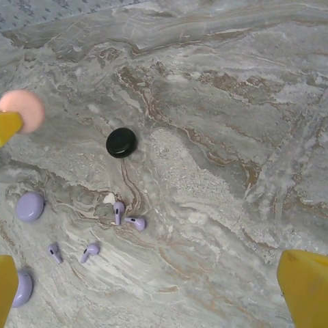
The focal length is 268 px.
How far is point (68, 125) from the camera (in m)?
0.492
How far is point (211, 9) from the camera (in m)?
0.460
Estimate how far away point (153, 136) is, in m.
0.407
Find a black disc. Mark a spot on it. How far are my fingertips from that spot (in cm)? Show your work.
Where the fingertips would meet: at (147, 265), depth ≈ 9.3 cm
Black disc: at (122, 142), depth ≈ 40.1 cm
Ahead = object depth − fingertip depth = 40.1 − 9.3 = 30.8 cm
Right of the fingertips ≈ -3.4 cm
Down from the fingertips ≈ -6.8 cm
Straight-line distance = √(ahead² + right² + down²) = √(30.8² + (-3.4)² + (-6.8)²) = 31.7 cm
